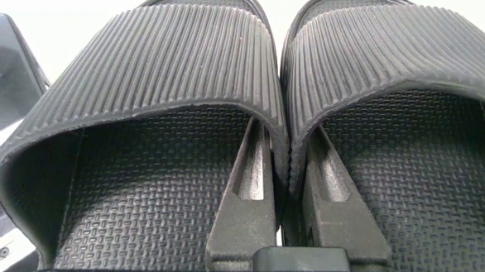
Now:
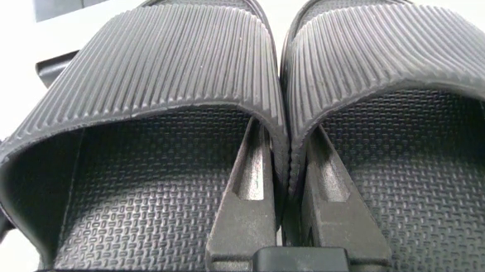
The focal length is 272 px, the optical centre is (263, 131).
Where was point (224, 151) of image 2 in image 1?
moved
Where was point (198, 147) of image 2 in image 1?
moved
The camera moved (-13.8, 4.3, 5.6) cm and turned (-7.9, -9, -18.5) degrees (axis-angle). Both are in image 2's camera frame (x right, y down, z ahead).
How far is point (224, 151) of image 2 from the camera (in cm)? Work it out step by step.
In image 1: it moved, so can't triangulate
Depth by eye: about 11.1 cm
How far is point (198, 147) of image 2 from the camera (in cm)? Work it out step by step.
In image 1: it moved, so can't triangulate
Depth by eye: about 11.1 cm
